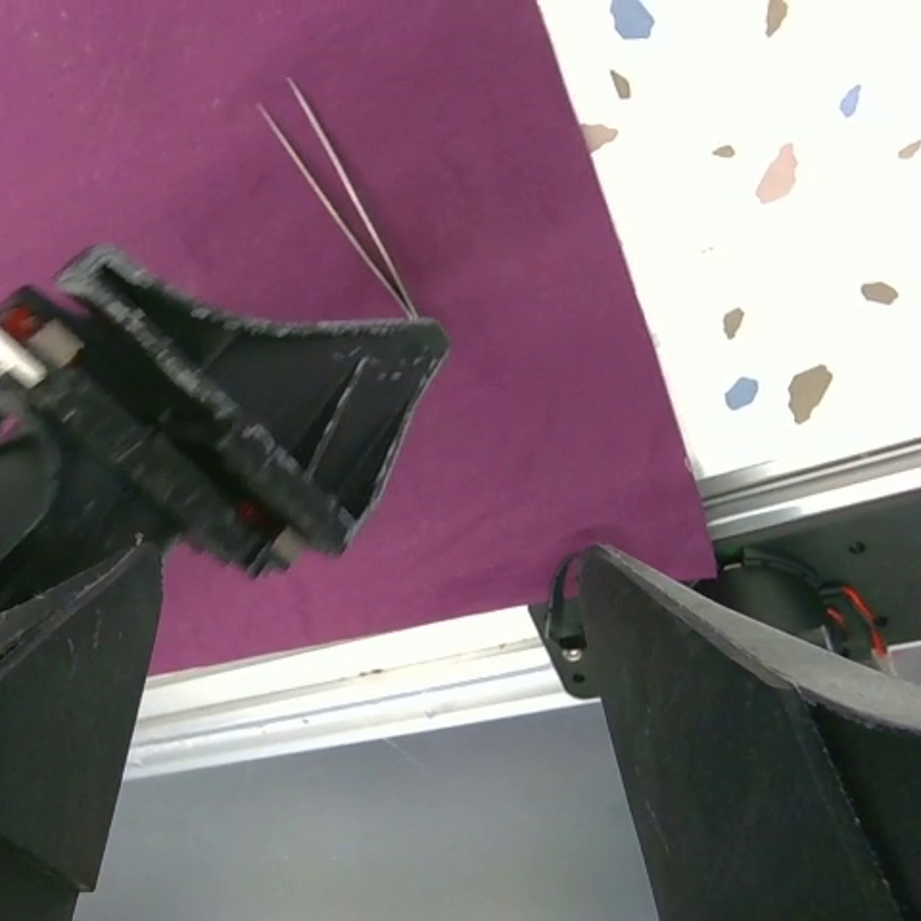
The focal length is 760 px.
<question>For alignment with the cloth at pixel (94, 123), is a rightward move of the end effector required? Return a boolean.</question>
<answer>false</answer>
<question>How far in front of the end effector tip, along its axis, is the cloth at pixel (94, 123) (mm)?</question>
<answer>About 264 mm, forward only.</answer>
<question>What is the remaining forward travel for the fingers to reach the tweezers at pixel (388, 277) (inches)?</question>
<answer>About 8.0 in.</answer>
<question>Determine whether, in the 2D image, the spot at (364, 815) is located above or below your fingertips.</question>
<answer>The spot at (364, 815) appears below the fingertips in the 2D image.</answer>
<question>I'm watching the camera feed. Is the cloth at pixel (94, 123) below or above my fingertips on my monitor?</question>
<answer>In the picture, the cloth at pixel (94, 123) is above the fingertips.</answer>
